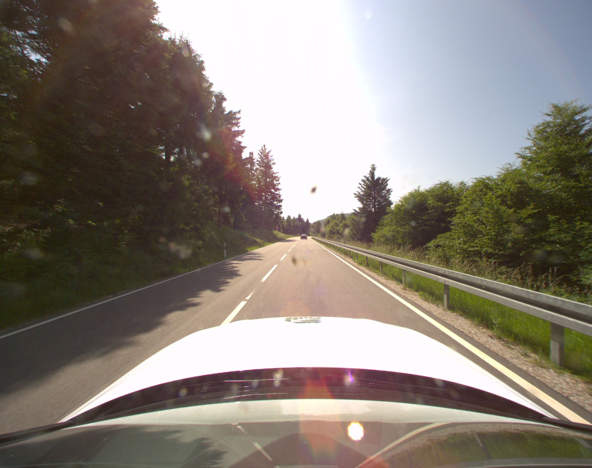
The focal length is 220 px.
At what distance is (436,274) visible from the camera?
16.0ft

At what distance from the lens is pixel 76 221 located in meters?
7.98

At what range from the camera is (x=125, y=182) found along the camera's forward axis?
9.67 m

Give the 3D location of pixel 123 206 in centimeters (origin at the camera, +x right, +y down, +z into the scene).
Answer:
(-780, -113, 978)

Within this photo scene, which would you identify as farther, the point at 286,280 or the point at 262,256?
the point at 262,256

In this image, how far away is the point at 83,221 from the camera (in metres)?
8.18

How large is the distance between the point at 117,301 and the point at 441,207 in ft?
68.5

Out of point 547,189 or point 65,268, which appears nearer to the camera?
point 65,268

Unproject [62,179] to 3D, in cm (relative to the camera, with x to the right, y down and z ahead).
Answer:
(-817, -182, 762)

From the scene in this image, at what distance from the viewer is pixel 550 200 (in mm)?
9313

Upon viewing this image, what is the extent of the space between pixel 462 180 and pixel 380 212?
14800 millimetres

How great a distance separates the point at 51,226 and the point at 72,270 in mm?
3507

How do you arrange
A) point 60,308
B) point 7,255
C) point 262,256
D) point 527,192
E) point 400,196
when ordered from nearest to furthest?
point 60,308 < point 7,255 < point 527,192 < point 262,256 < point 400,196

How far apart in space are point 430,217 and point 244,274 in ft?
52.5

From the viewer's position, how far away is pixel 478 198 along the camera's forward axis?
12.3m

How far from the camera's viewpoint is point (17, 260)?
6.26 m

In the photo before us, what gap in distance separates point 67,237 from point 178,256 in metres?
5.33

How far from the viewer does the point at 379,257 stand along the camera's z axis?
27.9 feet

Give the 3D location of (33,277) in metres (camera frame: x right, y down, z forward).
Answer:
(-7.78, 1.30, 6.47)

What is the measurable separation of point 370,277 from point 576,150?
34.8 feet

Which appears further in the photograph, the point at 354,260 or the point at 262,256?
the point at 262,256

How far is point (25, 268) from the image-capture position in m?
6.26

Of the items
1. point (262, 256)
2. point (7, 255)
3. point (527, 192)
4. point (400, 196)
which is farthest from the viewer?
point (400, 196)
